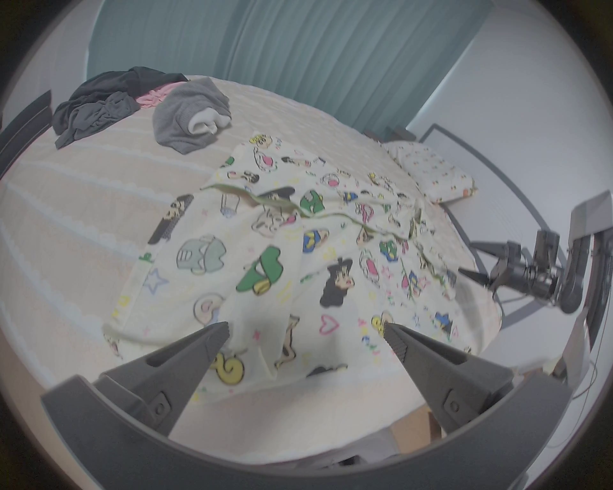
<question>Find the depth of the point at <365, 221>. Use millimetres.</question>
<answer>Its depth is about 279 mm.</answer>
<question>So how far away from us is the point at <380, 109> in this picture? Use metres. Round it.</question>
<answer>Roughly 1.22 m from the viewpoint.</answer>
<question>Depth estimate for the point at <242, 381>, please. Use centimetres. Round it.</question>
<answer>10 cm from the camera.</answer>
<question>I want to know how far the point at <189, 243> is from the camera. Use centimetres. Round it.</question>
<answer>Maybe 14 cm.</answer>
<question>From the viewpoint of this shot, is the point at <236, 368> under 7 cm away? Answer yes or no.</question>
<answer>no</answer>
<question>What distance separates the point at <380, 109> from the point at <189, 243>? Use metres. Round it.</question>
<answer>roughly 1.88 m</answer>
